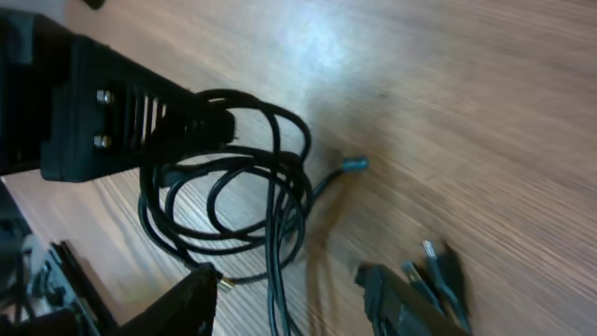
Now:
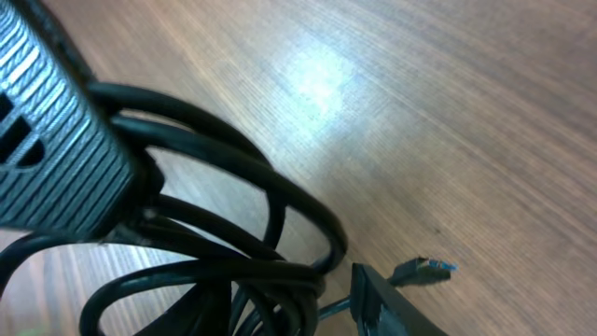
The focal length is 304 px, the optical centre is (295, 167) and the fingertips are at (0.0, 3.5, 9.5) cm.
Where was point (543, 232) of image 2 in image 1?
[458, 66]
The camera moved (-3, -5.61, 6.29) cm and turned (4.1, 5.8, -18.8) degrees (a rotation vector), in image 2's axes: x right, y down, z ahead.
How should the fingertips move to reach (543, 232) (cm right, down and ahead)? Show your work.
Same point in image 1: (458, 66)
Lens distortion: small
Corrected for the turn = (458, 66) rotated by (-4.1, -5.8, 18.8) degrees = (437, 143)
Parallax in x = 437 - 543 = -106 px
Pixels from centre = 437 - 295 = 142 px
Depth = (focal length × move right - pixels from centre × move ahead) / parallax = (304 × (-3) - 142 × 6.29) / (-106) = (-912 - 893.18) / (-106) = -1805.18 / (-106) = 17.0 cm
Right of the camera ≈ 14.1 cm
Down from the camera ≈ 3.7 cm
Offset = (right, down, depth) - fingertips = (14.1, 3.7, 17.0) - (0.0, 3.5, 9.5) = (14.1, 0.2, 7.5) cm
Between the fingers? no
